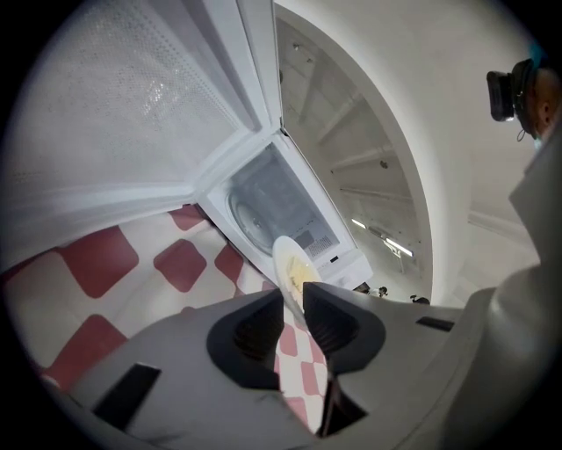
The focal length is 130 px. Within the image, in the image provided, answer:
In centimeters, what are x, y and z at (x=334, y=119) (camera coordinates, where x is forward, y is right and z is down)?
(280.1, 120.9, -264.2)

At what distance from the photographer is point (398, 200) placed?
2756 millimetres

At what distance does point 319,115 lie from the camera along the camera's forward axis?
3076 millimetres

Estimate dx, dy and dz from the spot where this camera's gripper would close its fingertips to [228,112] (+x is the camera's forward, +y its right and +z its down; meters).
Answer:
(0.005, -0.072, -0.175)

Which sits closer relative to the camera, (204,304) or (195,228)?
(204,304)

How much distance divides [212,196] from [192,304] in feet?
0.700

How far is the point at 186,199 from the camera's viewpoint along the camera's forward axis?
207mm

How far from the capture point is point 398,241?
11.862ft

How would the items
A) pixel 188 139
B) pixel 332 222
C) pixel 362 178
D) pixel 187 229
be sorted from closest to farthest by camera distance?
pixel 188 139 → pixel 187 229 → pixel 332 222 → pixel 362 178

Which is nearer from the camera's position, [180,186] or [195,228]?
[180,186]

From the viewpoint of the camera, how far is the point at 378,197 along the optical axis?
336.3 centimetres

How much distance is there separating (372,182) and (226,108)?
13.408ft

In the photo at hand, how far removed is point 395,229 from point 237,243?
187.49 inches

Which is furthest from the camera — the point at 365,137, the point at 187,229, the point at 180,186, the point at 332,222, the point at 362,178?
the point at 362,178

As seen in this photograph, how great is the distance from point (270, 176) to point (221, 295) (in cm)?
42.2

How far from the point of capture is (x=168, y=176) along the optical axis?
12.8cm

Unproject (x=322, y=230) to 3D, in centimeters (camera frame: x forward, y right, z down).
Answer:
(41.8, 11.5, 2.6)

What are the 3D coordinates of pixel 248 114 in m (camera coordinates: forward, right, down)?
(0.137, -0.049, -0.136)

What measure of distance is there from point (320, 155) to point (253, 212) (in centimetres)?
479.6

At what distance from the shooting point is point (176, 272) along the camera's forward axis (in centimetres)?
15.2

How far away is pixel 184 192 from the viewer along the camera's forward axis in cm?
18.4

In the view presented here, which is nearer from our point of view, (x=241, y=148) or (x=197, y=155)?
(x=197, y=155)

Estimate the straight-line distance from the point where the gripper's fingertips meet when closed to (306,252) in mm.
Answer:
268

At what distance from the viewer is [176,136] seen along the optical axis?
0.301 ft

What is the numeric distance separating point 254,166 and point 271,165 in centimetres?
7.3

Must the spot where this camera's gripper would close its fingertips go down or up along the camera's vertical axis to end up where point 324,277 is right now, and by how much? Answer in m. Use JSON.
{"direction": "down", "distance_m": 0.084}

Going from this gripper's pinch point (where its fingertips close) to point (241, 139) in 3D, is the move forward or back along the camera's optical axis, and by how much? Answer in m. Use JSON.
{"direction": "forward", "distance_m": 0.070}
